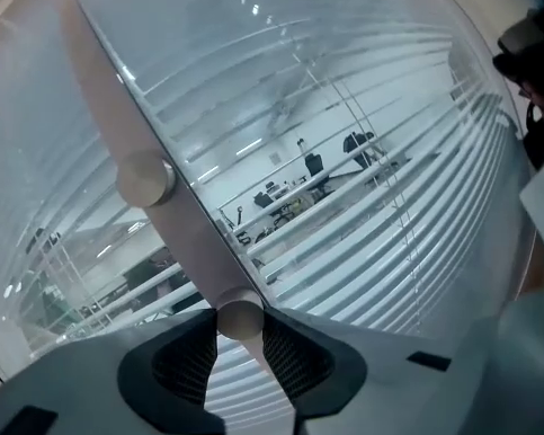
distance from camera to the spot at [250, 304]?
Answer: Close to 88 mm.
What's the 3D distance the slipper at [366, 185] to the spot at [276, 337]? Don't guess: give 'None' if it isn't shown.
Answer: None
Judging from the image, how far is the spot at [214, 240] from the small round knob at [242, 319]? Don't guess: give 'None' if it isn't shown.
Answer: Straight line: 50 mm.
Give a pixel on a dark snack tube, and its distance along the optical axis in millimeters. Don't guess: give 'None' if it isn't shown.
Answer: None
